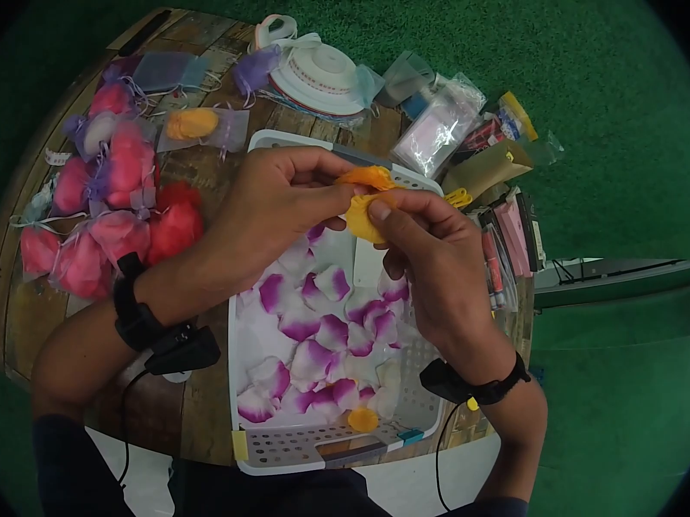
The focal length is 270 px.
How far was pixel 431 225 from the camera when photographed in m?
0.21

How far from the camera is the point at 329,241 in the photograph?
33.8 cm

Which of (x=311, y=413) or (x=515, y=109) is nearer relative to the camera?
(x=311, y=413)

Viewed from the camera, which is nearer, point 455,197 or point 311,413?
point 311,413

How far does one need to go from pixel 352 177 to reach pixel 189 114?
0.789 ft

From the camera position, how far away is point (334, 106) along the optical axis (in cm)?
38.4

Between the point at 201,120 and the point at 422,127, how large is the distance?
1.183ft

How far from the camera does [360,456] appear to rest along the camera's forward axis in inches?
8.82

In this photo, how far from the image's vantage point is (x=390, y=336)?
34.9 centimetres

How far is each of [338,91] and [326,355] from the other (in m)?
0.40

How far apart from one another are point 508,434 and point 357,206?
314mm

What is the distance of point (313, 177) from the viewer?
0.21 metres

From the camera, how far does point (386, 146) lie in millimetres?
435

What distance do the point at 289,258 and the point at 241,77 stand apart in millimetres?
277

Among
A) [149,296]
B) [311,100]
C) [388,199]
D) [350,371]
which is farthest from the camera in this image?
[311,100]

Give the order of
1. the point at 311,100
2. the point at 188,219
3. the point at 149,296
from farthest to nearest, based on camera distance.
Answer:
the point at 311,100
the point at 188,219
the point at 149,296

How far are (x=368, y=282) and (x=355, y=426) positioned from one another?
192 millimetres

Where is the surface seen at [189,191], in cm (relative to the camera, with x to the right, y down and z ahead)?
(-16.6, -7.3, 24.4)

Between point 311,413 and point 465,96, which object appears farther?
point 465,96

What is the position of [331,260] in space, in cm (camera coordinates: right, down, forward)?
(-1.7, 0.3, 33.3)

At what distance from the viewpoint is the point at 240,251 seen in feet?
0.49

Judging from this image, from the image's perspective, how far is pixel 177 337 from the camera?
0.17 metres

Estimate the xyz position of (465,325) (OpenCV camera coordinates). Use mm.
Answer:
(86, 47, 170)
